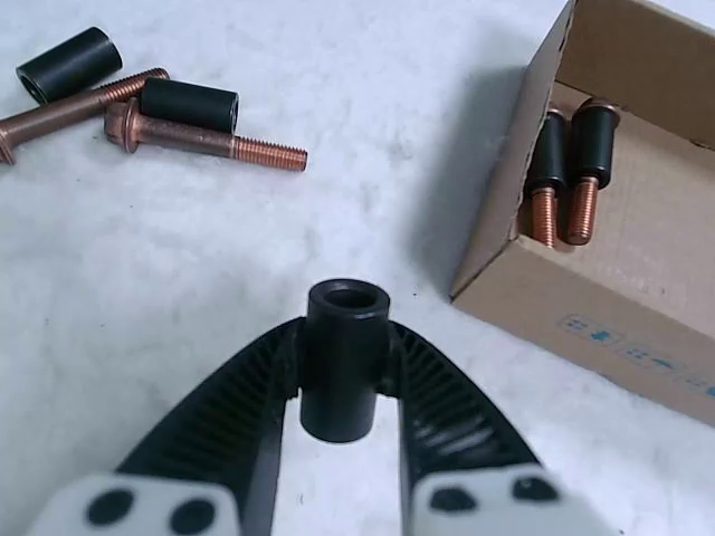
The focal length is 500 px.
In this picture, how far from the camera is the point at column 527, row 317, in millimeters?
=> 170
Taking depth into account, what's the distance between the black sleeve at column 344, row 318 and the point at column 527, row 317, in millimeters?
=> 81
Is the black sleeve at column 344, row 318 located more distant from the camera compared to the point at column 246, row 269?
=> No
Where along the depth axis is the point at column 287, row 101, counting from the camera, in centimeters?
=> 22.5
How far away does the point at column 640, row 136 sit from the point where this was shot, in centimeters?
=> 25.0
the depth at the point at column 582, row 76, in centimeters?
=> 24.2
